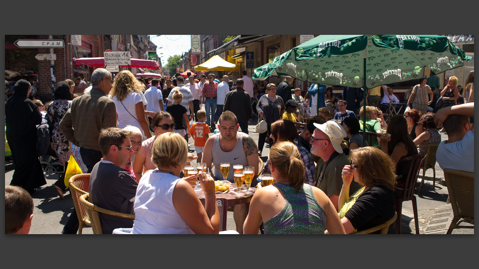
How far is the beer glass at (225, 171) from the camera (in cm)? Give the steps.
Edges: (225, 162), (225, 180)
Actual size ~ 17.9 cm
Apparent size = 180 - 162 = 18 px
Focal length ~ 350 px
Depth = focal length * actual size / apparent size = 350 * 17.9 / 18 = 348.1 cm
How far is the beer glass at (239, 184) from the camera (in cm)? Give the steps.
Edges: (238, 171), (238, 197)
Actual size ~ 22.8 cm
Apparent size = 197 - 171 = 26 px
Depth = focal length * actual size / apparent size = 350 * 22.8 / 26 = 306.9 cm
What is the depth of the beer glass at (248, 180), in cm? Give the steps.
Edges: (248, 166), (248, 193)
Actual size ~ 25.3 cm
Apparent size = 193 - 166 = 27 px
Depth = focal length * actual size / apparent size = 350 * 25.3 / 27 = 328.0 cm
